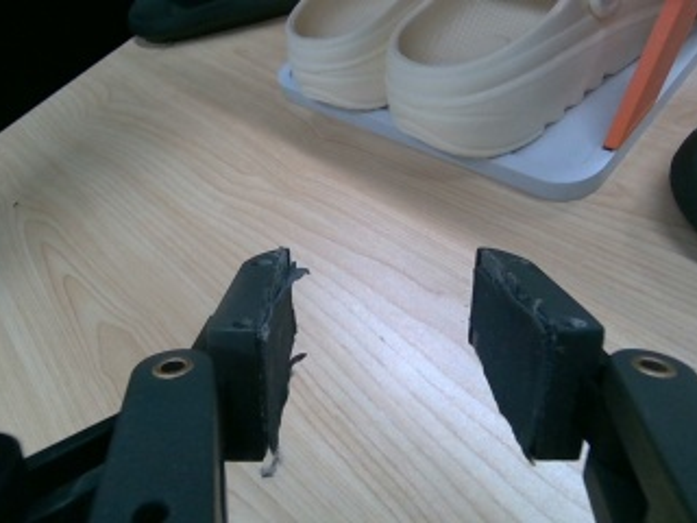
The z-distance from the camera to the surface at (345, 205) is 27.1 cm.
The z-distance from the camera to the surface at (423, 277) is 22.8 cm.
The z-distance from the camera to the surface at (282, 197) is 29.0 cm.
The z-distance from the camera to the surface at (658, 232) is 20.8 cm.
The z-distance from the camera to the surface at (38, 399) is 25.3 cm.
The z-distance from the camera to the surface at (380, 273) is 23.7 cm.
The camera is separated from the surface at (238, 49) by 42.0 cm.
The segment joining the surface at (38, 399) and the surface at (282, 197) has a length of 17.5 cm.
